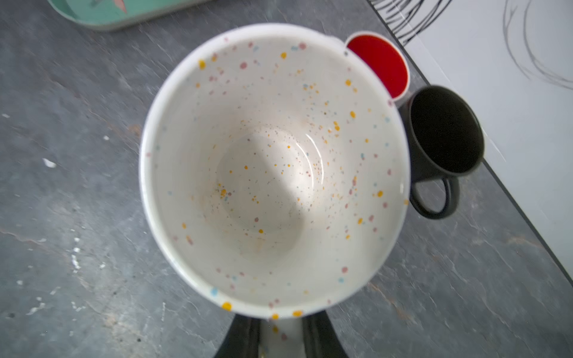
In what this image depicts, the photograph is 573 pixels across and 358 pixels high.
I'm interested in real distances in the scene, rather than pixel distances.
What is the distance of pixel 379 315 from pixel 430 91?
0.793ft

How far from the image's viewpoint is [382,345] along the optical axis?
232mm

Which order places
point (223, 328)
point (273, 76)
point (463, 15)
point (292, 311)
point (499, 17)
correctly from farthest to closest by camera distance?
point (463, 15) > point (499, 17) > point (223, 328) > point (273, 76) > point (292, 311)

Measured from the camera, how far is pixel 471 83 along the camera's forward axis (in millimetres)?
334

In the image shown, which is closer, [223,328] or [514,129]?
[223,328]

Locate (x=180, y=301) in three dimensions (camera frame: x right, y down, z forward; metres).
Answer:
(-0.100, 0.115, 0.199)

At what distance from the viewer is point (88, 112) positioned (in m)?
0.22

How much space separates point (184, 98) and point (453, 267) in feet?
1.22

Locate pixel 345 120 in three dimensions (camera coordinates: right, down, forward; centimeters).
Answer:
(2.8, -2.4, 8.8)

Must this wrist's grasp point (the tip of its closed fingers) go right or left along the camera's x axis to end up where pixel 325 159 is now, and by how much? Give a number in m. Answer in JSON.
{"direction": "right", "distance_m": 0.026}

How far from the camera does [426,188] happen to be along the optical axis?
29.7 centimetres

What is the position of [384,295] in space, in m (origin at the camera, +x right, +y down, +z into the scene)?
(0.128, 0.136, 0.246)

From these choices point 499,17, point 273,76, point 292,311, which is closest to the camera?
point 292,311

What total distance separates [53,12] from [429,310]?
1.873ft

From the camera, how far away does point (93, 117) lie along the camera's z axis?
220 millimetres

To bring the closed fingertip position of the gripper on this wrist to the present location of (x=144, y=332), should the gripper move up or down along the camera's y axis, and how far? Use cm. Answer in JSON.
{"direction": "down", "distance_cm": 8.5}

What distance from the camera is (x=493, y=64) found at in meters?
0.31

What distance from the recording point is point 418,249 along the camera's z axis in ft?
0.89

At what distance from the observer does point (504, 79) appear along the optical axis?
0.994 ft

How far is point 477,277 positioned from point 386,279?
0.488 feet

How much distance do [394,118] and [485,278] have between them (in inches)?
14.29

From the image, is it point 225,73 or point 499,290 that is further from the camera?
point 499,290

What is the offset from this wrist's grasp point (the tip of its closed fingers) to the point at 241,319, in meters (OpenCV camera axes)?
(-0.012, -0.007, -0.029)

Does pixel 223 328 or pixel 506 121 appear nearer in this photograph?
pixel 223 328

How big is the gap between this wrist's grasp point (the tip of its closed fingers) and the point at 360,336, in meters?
0.20

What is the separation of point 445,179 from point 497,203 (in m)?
0.23

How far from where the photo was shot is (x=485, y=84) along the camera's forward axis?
1.055 feet
